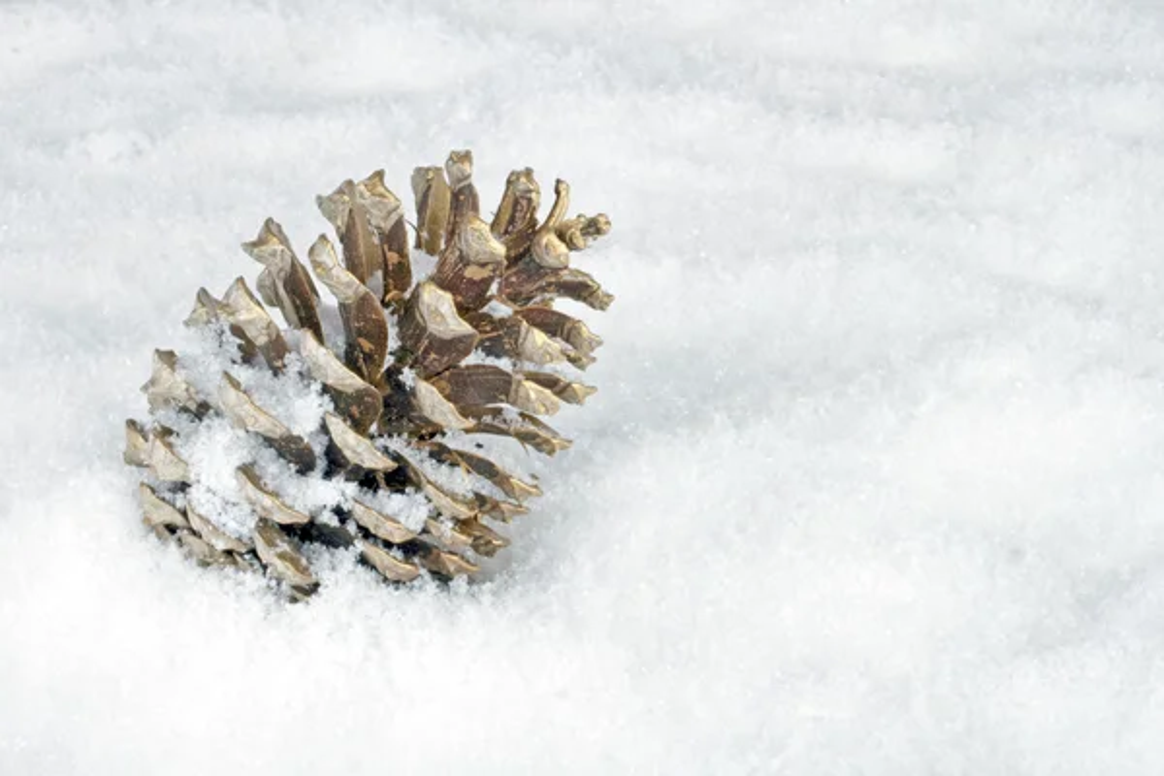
Q: From this vantage point, how far off is the golden pine cone seen at column 373, row 385?
A: 30.0 cm
Q: Depth of the spot at pixel column 204, row 495 from the viewer?
A: 29.9 cm
Q: Tell which is farther away: the spot at pixel column 569, row 645 or the spot at pixel column 656, row 303.
A: the spot at pixel column 656, row 303
Q: What's the depth to the spot at pixel column 1143, row 421?
A: 35.5 cm
